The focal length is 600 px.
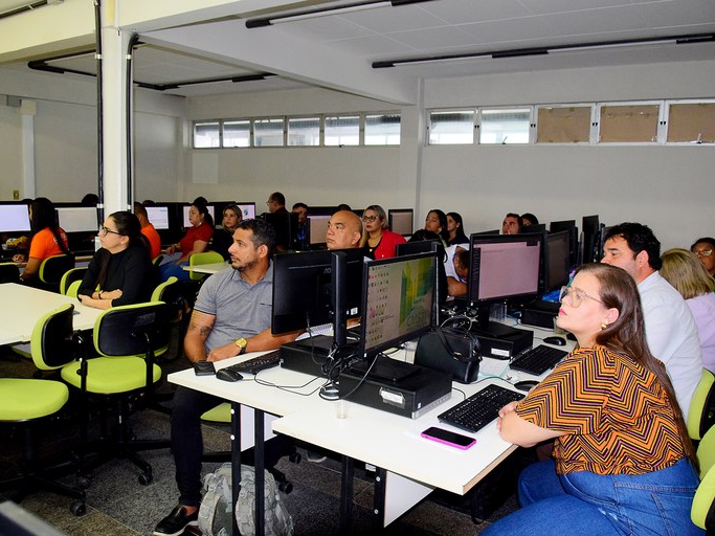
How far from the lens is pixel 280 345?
9.42 feet

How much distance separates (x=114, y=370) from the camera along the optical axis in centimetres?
326

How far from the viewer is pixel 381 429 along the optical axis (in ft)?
6.56

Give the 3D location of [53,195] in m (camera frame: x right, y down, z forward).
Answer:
(-4.80, -1.15, 9.56)

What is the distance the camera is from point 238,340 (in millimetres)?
2873

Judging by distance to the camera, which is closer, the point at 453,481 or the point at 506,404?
the point at 453,481

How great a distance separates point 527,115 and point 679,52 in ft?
6.18

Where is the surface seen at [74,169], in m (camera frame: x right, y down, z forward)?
(-4.59, -1.60, 9.82)

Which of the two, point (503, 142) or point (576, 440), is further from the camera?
point (503, 142)

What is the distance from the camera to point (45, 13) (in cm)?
530

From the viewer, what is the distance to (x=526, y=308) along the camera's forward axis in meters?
3.66

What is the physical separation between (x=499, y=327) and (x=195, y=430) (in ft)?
5.20

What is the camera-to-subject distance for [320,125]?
9.37 metres

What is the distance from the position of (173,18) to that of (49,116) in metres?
6.33

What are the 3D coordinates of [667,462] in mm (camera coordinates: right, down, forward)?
(878, 550, 1699)

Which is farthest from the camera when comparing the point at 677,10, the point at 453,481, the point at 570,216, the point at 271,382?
the point at 570,216

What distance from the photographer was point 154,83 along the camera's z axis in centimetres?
961

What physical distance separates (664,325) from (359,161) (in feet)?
22.5

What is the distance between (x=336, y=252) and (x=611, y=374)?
1.07 metres

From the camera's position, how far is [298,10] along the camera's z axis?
5.10m

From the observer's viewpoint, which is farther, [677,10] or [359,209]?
[359,209]

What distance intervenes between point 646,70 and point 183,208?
615 cm

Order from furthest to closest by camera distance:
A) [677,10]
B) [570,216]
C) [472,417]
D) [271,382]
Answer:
1. [570,216]
2. [677,10]
3. [271,382]
4. [472,417]
